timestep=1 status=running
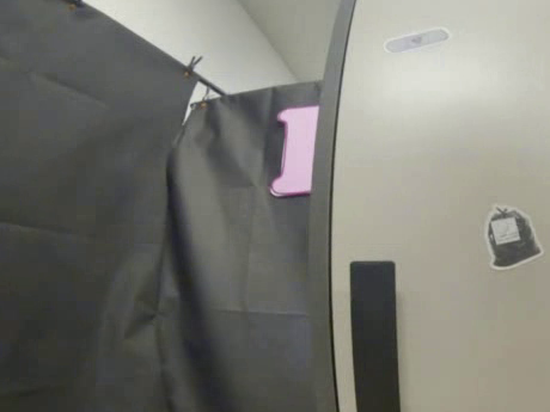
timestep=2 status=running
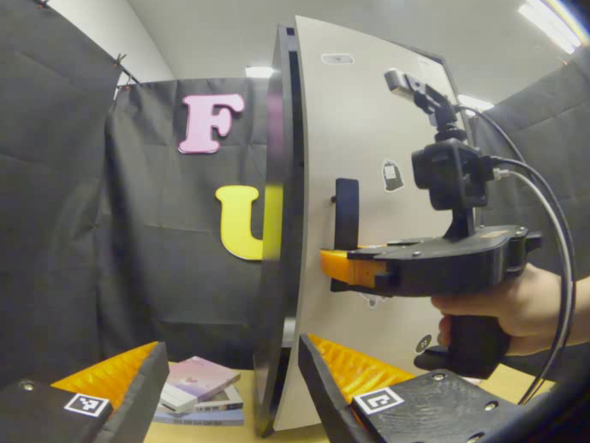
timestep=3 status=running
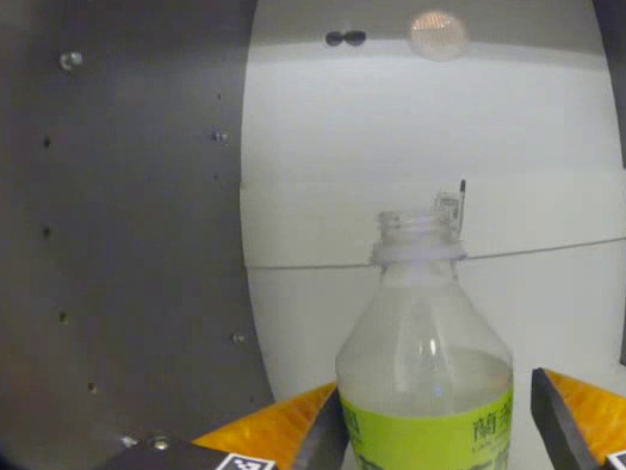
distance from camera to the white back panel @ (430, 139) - 1.0 feet.
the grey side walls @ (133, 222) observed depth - 0.6 feet.
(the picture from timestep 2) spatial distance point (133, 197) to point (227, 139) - 1.8 feet.
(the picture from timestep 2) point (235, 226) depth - 3.9 feet.
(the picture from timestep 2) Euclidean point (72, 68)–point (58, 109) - 0.8 feet.
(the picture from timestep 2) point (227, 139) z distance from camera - 4.2 feet.
